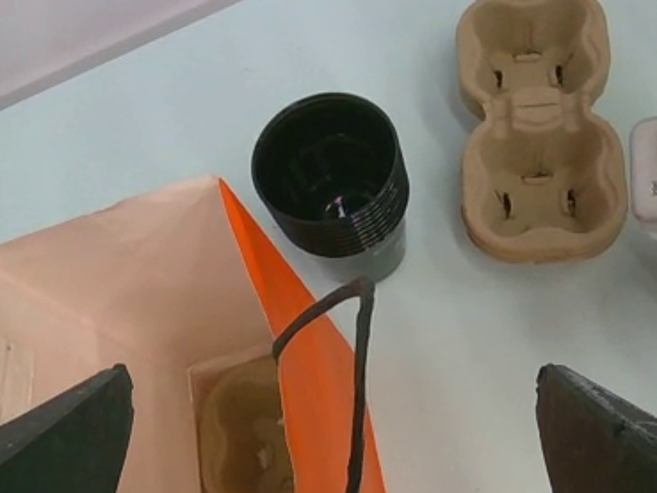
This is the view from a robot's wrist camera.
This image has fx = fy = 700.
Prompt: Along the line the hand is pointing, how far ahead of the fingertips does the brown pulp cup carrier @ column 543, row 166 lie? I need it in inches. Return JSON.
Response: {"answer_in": 12.0}

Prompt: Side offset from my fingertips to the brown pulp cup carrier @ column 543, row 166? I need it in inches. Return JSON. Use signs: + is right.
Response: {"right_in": 5.9}

